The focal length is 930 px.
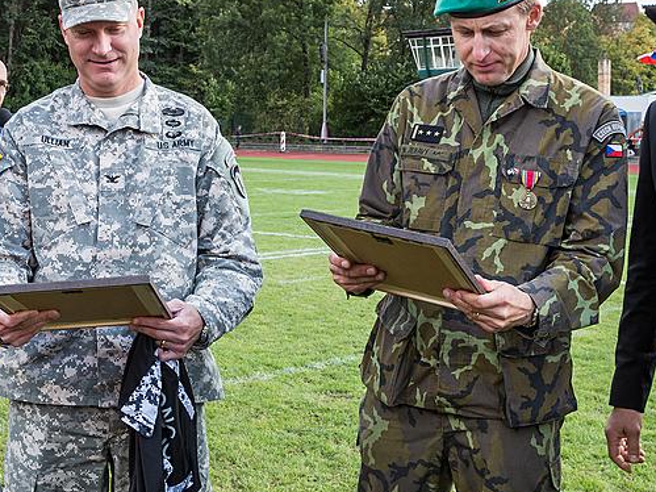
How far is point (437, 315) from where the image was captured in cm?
294

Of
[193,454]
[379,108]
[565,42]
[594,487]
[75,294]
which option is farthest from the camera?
[565,42]

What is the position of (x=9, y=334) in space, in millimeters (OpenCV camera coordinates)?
(-903, 251, 2629)

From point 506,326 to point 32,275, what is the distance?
4.84 feet

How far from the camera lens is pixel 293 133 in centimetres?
4953

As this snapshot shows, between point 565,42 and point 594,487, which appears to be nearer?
point 594,487

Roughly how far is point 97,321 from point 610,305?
8.16m

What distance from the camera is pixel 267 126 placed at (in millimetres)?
50760

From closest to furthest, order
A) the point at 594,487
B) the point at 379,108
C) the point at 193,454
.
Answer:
the point at 193,454 → the point at 594,487 → the point at 379,108

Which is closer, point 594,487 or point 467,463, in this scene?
point 467,463

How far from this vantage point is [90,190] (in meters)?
2.87

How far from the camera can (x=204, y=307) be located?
2784 millimetres

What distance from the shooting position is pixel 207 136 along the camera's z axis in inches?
118

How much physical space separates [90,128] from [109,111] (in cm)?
9

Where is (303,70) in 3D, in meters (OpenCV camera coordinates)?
(-1.39, -9.74, 51.25)

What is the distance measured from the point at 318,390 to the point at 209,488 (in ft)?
12.8

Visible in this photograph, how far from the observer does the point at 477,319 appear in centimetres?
263

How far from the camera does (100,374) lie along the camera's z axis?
2823 mm

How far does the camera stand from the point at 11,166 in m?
2.89

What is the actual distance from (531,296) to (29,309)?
140 centimetres

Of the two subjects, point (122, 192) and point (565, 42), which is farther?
point (565, 42)

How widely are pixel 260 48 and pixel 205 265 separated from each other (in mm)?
49758

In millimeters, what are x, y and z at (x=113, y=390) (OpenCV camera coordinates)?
(-652, 437, 2832)
